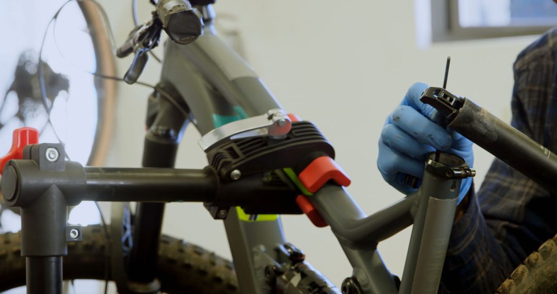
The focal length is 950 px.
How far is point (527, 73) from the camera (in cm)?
147.0
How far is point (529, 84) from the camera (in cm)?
146.0
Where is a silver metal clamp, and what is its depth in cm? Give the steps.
Location: (249, 128)
Edge pixels: (199, 141), (290, 119)
Span in the image = √((290 − 199)² + (141 − 119)²) = 94 px
True span ≈ 10.3 cm
Depth = focal length × true span / span in the image = 950 × 10.3 / 94 = 104.1 cm
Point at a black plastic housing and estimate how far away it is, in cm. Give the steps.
Location: (272, 151)
Edge pixels: (209, 162), (328, 142)
Span in the image = √((328 − 209)² + (162 − 142)²) = 121 px
True span ≈ 13.2 cm
Depth = focal length × true span / span in the image = 950 × 13.2 / 121 = 103.6 cm
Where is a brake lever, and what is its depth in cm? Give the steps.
Location: (136, 66)
Edge pixels: (127, 83), (145, 49)
Span in the image = √((145 − 127)² + (83 − 49)²) = 38 px
True span ≈ 4.5 cm
Depth = focal length × true span / span in the image = 950 × 4.5 / 38 = 112.5 cm
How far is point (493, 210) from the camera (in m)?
1.403
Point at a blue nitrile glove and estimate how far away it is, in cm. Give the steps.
Location: (417, 142)
Edge pixels: (399, 105), (458, 202)
Span in the image = √((458 − 399)² + (202 − 105)²) = 114 px
True span ≈ 12.0 cm
Depth = focal length × true span / span in the image = 950 × 12.0 / 114 = 100.0 cm
